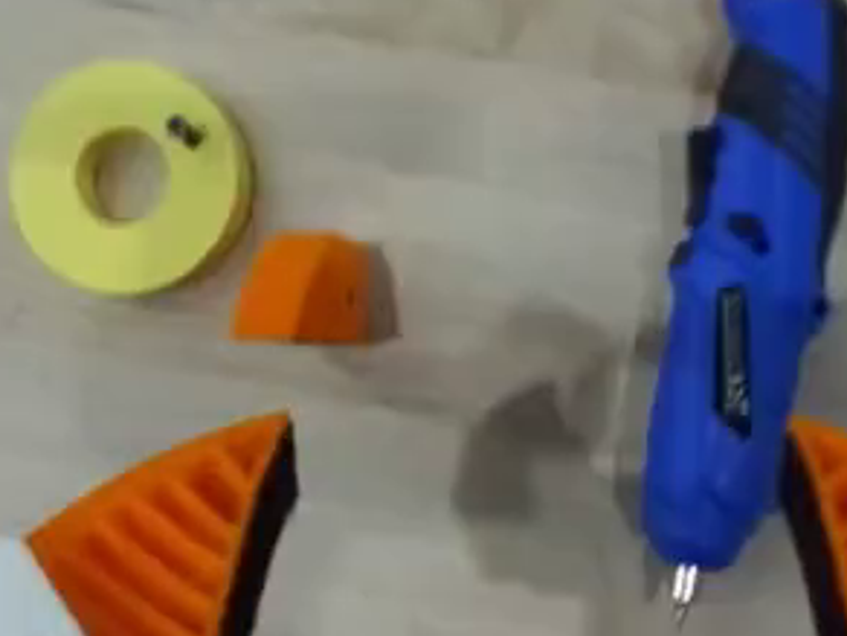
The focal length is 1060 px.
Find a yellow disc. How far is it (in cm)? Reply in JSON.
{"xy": [131, 257], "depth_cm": 39.6}
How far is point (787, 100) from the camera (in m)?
0.350
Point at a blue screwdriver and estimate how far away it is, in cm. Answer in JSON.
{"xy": [770, 155], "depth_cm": 35.0}
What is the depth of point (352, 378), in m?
0.402
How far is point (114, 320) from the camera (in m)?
0.412
